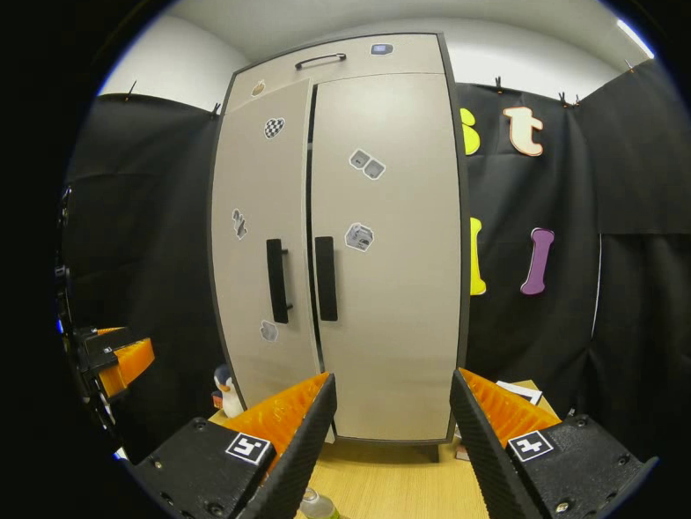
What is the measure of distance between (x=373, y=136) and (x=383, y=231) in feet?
0.582

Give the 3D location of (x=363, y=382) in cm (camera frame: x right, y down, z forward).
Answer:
(2.4, 23.4, 40.6)

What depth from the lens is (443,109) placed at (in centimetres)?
34.9

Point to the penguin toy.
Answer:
[227, 391]

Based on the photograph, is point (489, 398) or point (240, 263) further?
point (240, 263)

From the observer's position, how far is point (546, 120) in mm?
739

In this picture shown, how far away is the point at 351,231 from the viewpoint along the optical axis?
0.393 m

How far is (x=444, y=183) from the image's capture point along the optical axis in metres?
0.361

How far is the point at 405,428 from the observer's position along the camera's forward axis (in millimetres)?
391

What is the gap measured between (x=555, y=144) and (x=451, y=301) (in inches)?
41.69

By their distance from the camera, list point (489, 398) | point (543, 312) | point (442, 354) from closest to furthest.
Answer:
point (489, 398) → point (442, 354) → point (543, 312)

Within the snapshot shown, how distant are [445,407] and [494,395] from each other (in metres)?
0.361

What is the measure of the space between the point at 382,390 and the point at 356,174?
15.77 inches

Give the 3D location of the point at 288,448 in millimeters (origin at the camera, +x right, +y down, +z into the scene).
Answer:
(-25, 77, 71)

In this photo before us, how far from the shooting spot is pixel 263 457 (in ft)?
0.191

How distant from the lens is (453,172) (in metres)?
0.357

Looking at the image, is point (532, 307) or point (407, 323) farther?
point (532, 307)

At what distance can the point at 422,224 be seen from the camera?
0.370 metres

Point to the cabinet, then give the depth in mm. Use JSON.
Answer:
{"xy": [350, 237], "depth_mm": 395}
